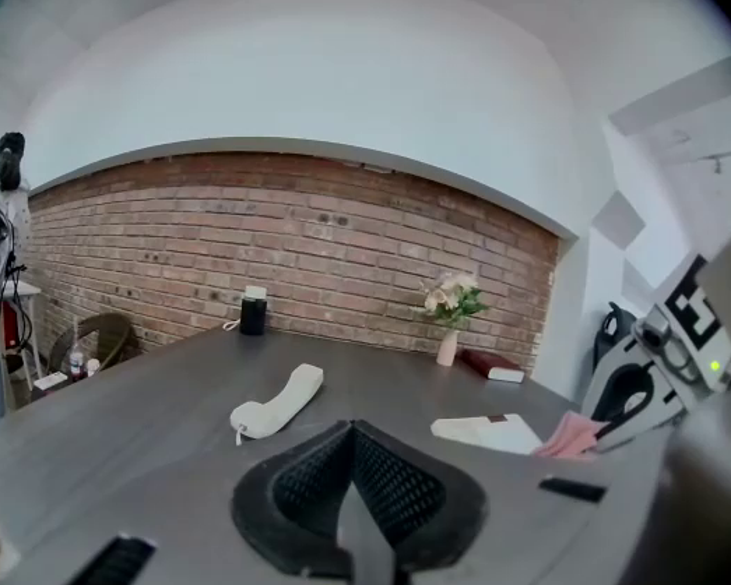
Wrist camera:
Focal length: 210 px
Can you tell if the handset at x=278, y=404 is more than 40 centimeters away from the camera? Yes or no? No.
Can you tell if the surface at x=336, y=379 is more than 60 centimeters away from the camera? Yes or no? No.
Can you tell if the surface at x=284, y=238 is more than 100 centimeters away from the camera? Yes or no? No.
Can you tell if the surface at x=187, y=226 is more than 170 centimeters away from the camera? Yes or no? No.
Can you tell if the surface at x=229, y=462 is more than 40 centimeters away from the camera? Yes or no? No.
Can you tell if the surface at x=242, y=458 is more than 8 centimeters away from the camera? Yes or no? Yes.
